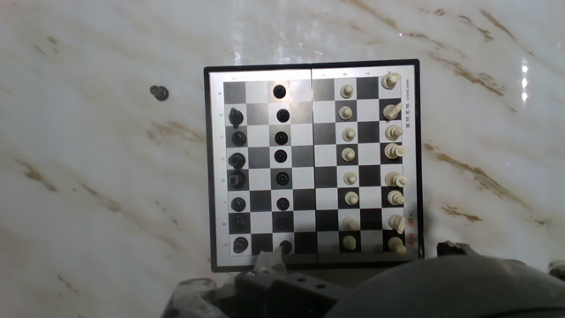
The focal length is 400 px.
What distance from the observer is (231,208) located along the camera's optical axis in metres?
0.413

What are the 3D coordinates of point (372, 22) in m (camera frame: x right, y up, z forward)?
(0.088, 0.147, 0.422)

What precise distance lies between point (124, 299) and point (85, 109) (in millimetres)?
208

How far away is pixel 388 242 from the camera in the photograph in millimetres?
410

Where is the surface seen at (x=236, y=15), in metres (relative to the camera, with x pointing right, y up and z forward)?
(-0.055, 0.154, 0.423)

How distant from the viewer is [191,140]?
426 mm

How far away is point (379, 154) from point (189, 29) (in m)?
0.238

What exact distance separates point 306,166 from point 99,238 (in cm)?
23.5

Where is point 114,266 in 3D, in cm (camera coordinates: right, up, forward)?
(-18.7, -11.2, 43.1)

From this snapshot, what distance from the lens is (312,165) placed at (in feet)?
1.347

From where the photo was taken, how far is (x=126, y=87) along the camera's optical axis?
1.396ft

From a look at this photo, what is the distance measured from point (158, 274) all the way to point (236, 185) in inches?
5.12

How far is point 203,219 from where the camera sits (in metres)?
0.429

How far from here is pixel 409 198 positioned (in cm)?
41.1

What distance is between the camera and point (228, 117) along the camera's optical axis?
41.1 centimetres

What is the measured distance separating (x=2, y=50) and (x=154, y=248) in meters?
0.266

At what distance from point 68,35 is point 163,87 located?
11.6 centimetres

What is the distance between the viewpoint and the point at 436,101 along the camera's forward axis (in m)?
0.424
